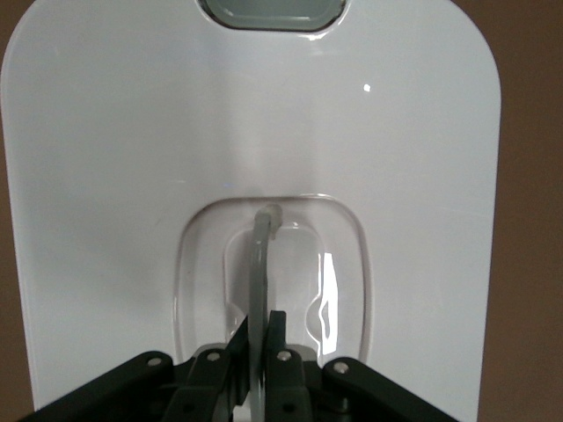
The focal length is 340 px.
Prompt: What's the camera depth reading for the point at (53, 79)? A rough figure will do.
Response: Approximately 16 cm

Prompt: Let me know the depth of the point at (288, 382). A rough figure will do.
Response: Approximately 10 cm

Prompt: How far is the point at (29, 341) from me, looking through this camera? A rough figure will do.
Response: Approximately 18 cm

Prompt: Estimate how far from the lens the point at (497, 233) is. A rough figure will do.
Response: Approximately 21 cm

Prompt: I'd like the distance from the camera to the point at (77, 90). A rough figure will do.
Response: Approximately 16 cm

